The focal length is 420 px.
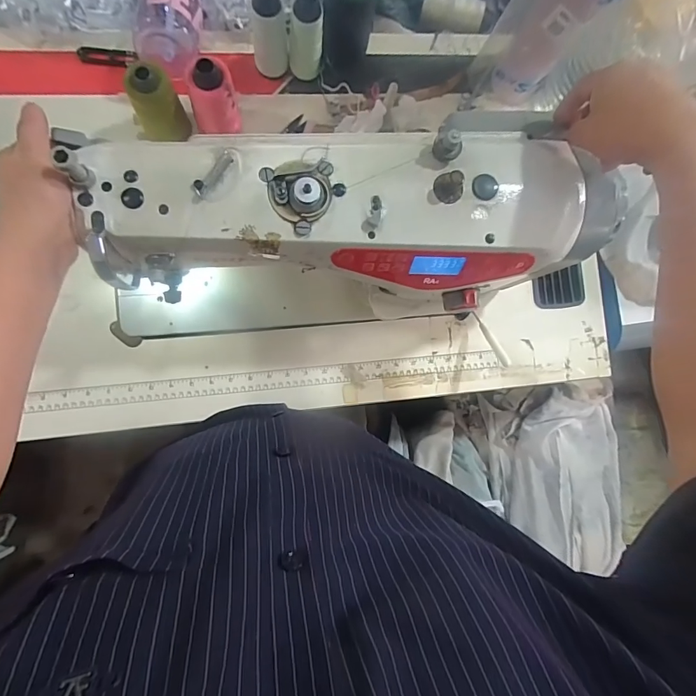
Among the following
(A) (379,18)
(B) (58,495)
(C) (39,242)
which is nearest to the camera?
(C) (39,242)

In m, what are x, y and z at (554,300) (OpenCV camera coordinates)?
(0.309, -0.071, 0.625)

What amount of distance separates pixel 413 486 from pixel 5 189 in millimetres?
369

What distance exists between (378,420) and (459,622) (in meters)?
0.64

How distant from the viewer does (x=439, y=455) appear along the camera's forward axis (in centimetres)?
77.7

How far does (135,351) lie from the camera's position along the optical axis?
0.53 m

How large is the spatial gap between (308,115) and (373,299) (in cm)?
30.0

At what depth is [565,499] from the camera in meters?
0.77

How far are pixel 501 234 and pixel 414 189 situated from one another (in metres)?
0.09

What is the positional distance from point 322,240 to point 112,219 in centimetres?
16.9

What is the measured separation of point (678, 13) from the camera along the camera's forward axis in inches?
16.44

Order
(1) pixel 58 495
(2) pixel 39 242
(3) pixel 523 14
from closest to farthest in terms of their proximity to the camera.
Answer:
(2) pixel 39 242 → (3) pixel 523 14 → (1) pixel 58 495

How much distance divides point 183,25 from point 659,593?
2.233ft

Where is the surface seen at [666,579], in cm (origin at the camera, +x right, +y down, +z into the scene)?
(16.5, 12.1, 21.5)

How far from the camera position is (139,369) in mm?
529

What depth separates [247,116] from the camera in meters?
0.59

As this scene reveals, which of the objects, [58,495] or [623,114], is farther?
[58,495]

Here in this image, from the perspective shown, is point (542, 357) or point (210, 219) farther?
point (542, 357)

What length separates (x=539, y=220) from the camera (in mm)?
392

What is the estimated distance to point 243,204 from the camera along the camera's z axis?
0.35m

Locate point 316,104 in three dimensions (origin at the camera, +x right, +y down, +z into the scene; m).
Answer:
(-0.045, -0.342, 0.590)

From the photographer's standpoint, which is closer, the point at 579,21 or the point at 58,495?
the point at 579,21

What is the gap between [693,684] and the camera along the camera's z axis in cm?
17.8
